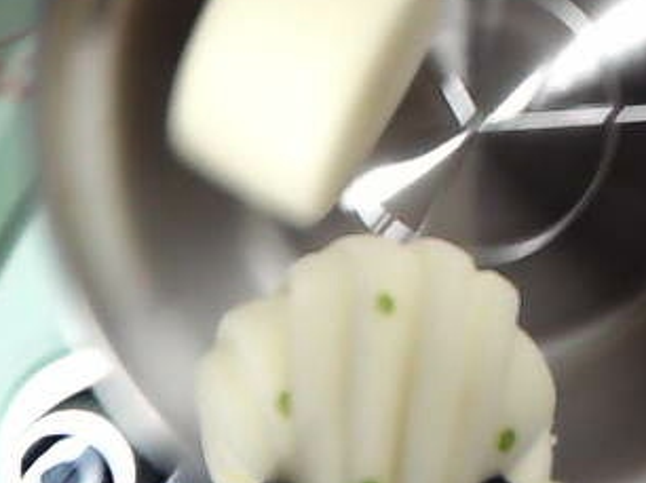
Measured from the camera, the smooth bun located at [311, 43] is 16.6 centimetres away.
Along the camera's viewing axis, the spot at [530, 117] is 20.1 centimetres out.
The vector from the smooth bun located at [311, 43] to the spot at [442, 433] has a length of 7.9 centimetres.
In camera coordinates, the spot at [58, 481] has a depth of 23.8 centimetres.
